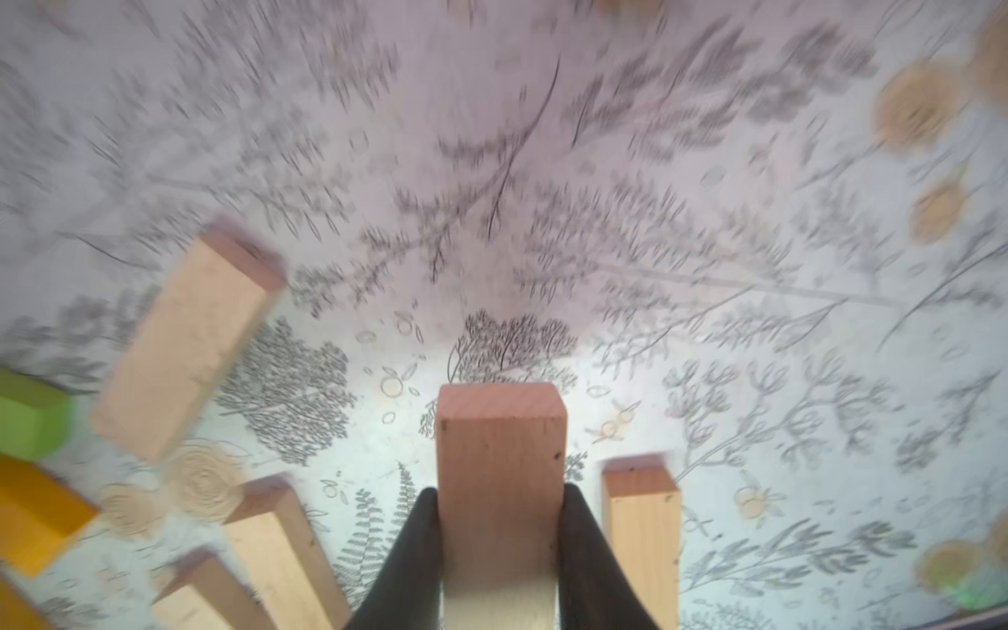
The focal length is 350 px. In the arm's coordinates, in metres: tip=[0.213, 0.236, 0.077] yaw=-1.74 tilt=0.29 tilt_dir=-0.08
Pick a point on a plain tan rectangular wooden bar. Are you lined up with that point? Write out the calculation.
Plain tan rectangular wooden bar: at (501, 436)
Spot straight below the gripper: (500, 510)
Offset right in the picture ≈ 0.001 m
Offset up in the picture ≈ 0.029 m
Picture right, in the arm's axes = (cos(yaw), sin(yaw)) = (cos(-1.74), sin(-1.74)) = (-0.168, -0.986)
Picture up, in the arm's axes = (-sin(yaw), cos(yaw)) = (0.986, -0.168)
Move = offset right × picture right + offset up × picture up = 0.001 × (-0.168, -0.986) + 0.029 × (0.986, -0.168) = (0.028, -0.006) m
New position = tip + move = (0.213, 0.236) + (0.028, -0.006) = (0.241, 0.230) m
Length of the move = √(0.028² + (-0.006)²) = 0.029 m
Lined up (within 0.02 m)? 0.029 ≥ 0.02, so no
